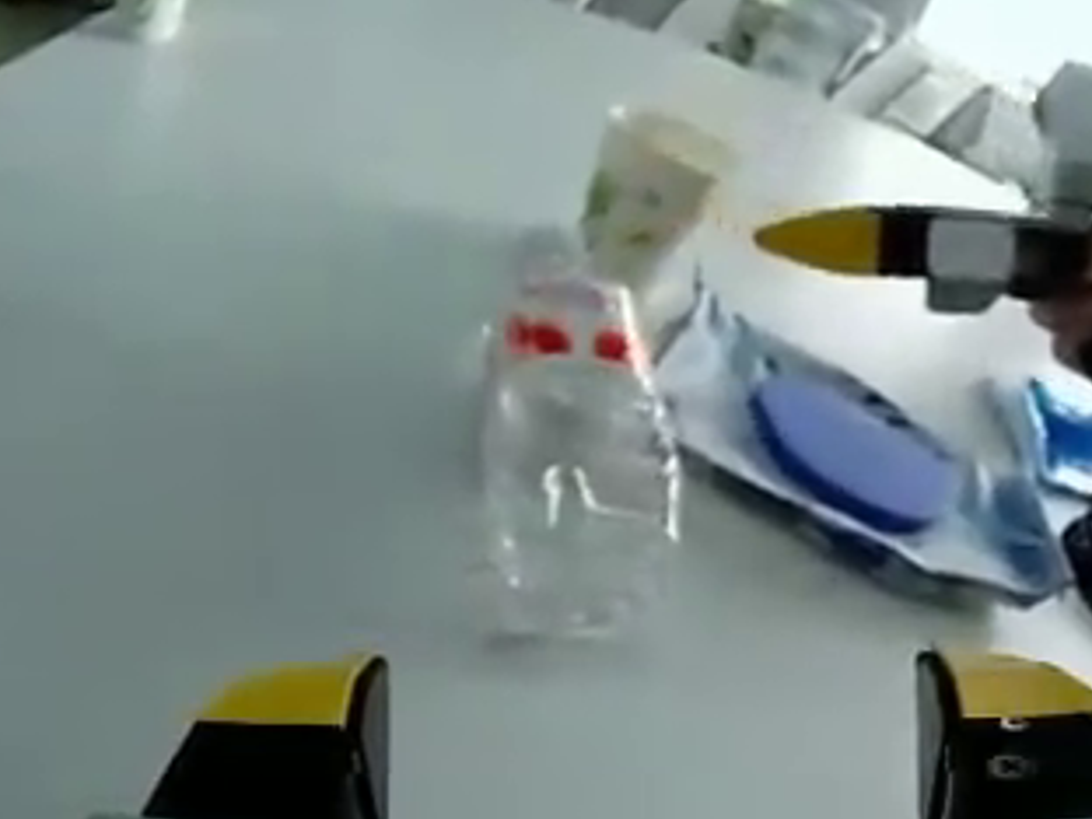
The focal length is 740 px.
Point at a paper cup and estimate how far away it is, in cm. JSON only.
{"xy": [656, 176], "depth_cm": 33.4}
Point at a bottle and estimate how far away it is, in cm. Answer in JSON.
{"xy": [579, 439], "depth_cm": 20.8}
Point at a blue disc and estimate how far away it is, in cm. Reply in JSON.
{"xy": [876, 467], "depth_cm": 32.0}
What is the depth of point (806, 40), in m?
3.113
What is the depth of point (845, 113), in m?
1.151
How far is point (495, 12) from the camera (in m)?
0.827
